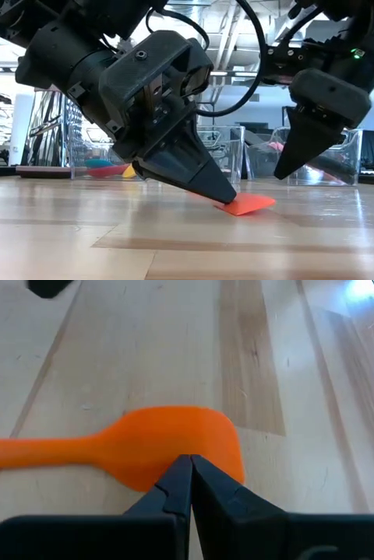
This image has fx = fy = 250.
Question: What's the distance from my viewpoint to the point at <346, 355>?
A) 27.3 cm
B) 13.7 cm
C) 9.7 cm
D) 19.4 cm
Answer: D)

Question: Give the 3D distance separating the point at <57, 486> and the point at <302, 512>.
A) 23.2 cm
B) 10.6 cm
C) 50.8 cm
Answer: B)

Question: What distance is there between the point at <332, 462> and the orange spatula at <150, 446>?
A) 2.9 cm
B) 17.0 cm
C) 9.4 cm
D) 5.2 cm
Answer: C)

